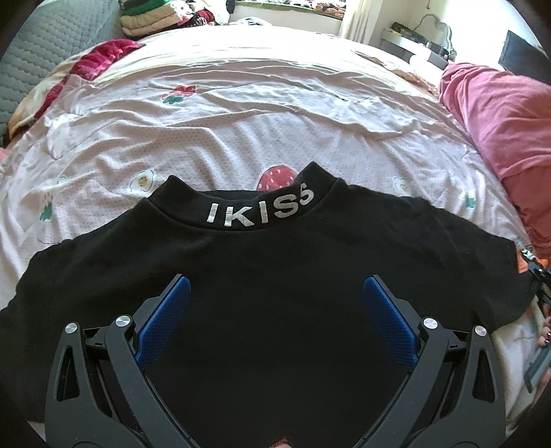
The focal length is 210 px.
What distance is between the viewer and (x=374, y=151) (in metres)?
0.249

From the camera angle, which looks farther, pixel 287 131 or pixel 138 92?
pixel 138 92

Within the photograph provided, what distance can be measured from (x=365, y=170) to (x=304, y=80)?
0.252 meters

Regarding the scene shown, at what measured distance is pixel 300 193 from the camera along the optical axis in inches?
6.73

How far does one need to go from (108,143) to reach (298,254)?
271 millimetres

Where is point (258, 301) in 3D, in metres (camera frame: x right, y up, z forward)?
(-0.011, -0.053, 0.131)

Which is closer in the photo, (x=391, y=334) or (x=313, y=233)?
(x=391, y=334)

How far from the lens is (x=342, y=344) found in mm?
117

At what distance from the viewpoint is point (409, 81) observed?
1.930 ft

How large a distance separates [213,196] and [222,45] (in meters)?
0.685

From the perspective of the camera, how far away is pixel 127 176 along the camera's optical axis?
182 mm

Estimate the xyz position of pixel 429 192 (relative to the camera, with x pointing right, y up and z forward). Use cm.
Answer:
(20.0, 3.6, 22.1)

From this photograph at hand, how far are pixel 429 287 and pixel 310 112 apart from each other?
0.260 metres

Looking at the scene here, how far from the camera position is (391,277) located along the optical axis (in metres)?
0.144

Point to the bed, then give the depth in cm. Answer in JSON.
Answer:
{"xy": [241, 114], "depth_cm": 25.2}

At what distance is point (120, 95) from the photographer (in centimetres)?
27.5

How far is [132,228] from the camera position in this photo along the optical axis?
0.138 metres

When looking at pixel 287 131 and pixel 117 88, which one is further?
pixel 117 88
